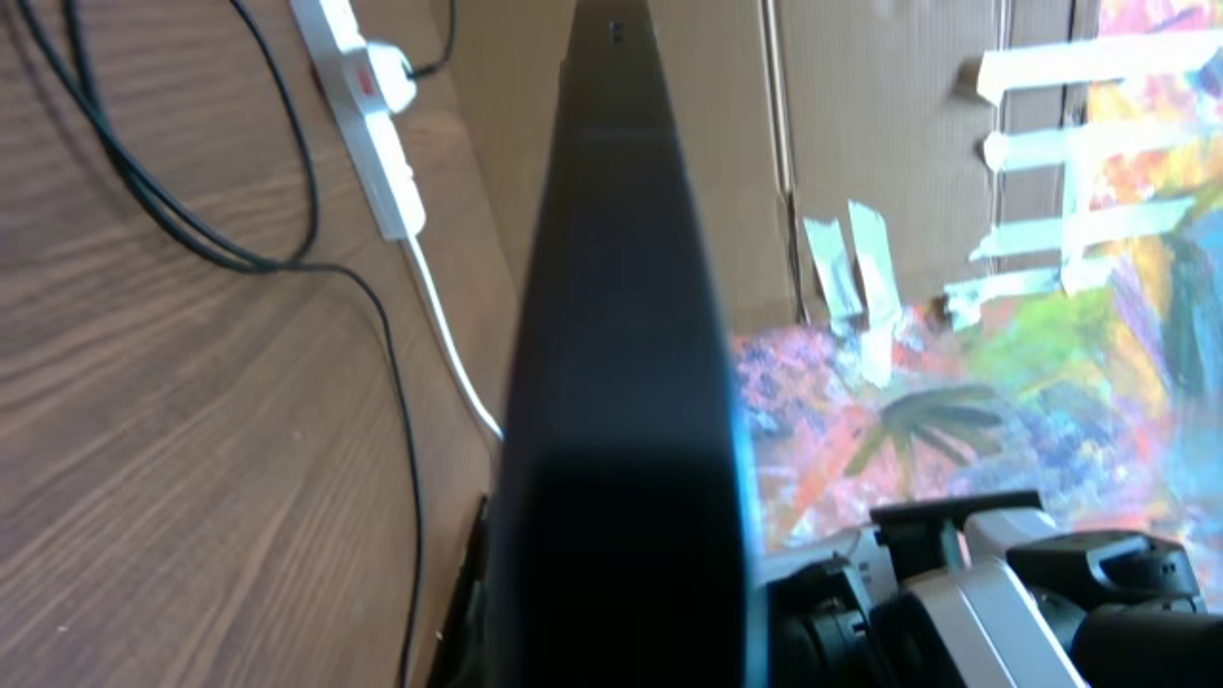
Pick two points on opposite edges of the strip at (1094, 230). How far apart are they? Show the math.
Actual size ~ 31.6 cm
Opposite edges: (976, 248), (1182, 218)
Size in the image = sqrt((1182 - 976)**2 + (248 - 218)**2) = 208 px
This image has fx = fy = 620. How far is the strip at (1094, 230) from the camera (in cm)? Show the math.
Distance = focal length * actual size / size in the image = 620 * 31.6 / 208 = 94.2 cm
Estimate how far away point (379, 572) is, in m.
0.427
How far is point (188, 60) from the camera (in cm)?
33.7
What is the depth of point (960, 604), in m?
0.134
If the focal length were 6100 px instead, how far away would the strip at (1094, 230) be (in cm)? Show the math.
Distance = focal length * actual size / size in the image = 6100 * 31.6 / 208 = 926.7 cm
